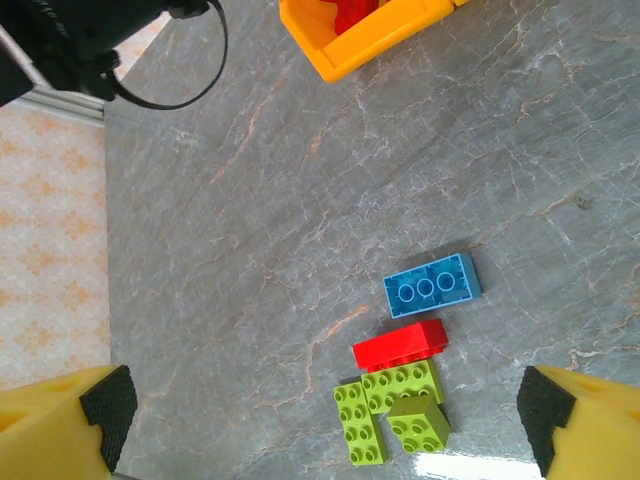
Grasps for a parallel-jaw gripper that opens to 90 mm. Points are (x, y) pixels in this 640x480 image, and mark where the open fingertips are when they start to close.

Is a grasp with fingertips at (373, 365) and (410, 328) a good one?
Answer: No

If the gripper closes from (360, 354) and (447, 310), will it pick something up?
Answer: Yes

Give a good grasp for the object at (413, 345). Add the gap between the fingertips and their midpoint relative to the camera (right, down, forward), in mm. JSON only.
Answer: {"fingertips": [[387, 324], [402, 374]], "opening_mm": 39, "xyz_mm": [55, 88, 307]}

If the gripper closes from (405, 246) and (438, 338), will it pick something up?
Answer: No

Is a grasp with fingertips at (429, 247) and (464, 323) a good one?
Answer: Yes

